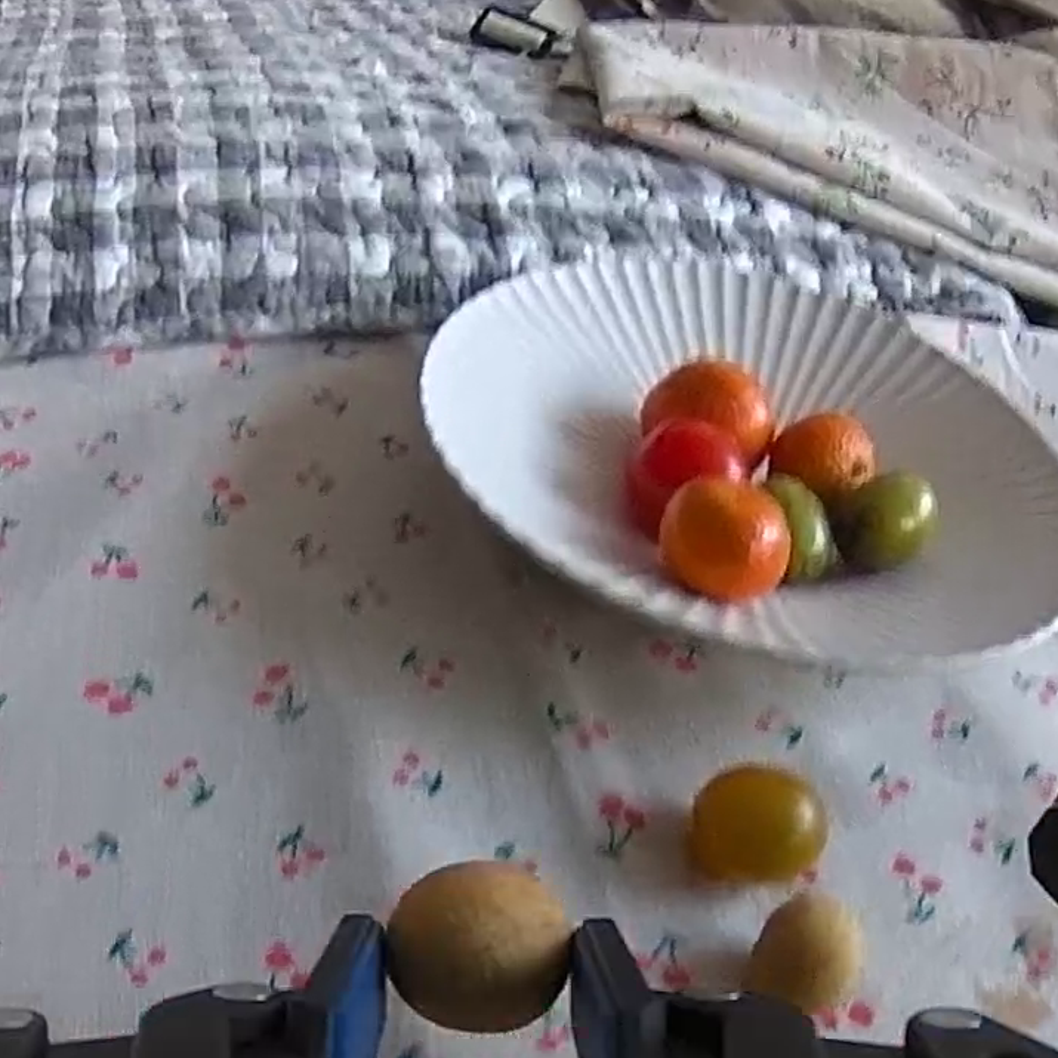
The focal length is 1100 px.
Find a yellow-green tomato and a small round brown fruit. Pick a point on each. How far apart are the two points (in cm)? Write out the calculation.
Yellow-green tomato: at (761, 821), depth ~ 24.4 cm
Small round brown fruit: at (474, 934), depth ~ 13.9 cm
Difference in the image plane ~ 6.5 cm
Depth difference = 24.4 - 13.9 = 10.5 cm
Total distance = sqrt(difference in the image plane**2 + depth difference**2) = sqrt(6.5**2 + 10.5**2) = 12.3 cm
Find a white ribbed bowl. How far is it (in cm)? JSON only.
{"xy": [539, 373], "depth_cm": 35.6}
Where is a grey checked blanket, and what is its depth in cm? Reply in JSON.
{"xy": [54, 160], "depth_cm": 36.8}
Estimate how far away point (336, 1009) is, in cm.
11.0
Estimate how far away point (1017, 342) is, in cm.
44.0
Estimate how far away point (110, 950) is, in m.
0.223
